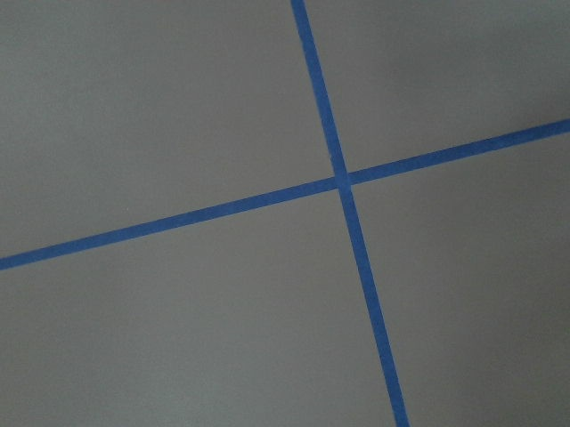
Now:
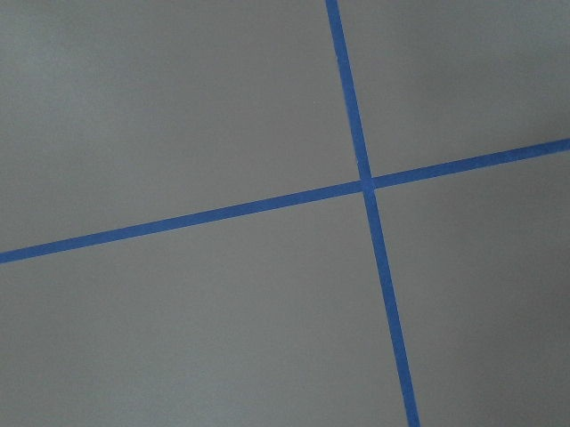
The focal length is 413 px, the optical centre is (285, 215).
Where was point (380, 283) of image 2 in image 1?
[362, 288]
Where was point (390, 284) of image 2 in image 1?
[373, 288]
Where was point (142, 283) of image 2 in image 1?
[105, 299]
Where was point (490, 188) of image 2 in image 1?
[477, 178]
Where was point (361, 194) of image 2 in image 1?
[336, 191]
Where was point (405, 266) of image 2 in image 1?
[388, 268]
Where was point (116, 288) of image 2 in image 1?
[78, 306]
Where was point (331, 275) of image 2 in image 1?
[308, 282]
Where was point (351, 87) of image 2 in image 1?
[319, 75]
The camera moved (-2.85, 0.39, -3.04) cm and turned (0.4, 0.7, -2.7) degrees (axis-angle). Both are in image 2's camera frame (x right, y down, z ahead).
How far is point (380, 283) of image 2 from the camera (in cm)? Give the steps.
In image 1: (362, 288)
Lens distortion: small
Without the rotation = (362, 288) rotated by (-0.4, -0.7, 2.7) degrees = (353, 294)
Disparity in x = 353 - 380 = -27 px
Pixels from centre = 353 - 285 = 68 px
Depth = (focal length * move right - pixels from centre * move ahead) / disparity = (413 * (-2.85) - 68 * (-3.04)) / (-27) = (-1177.05 - (-206.72)) / (-27) = -970.33 / (-27) = 35.9 cm
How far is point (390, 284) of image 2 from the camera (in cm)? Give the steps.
In image 1: (373, 288)
Lens distortion: small
Without the rotation = (373, 288) rotated by (-0.4, -0.7, 2.7) degrees = (364, 295)
Disparity in x = 364 - 390 = -26 px
Pixels from centre = 364 - 285 = 79 px
Depth = (focal length * move right - pixels from centre * move ahead) / disparity = (413 * (-2.85) - 79 * (-3.04)) / (-26) = (-1177.05 - (-240.16)) / (-26) = -936.89 / (-26) = 36.0 cm
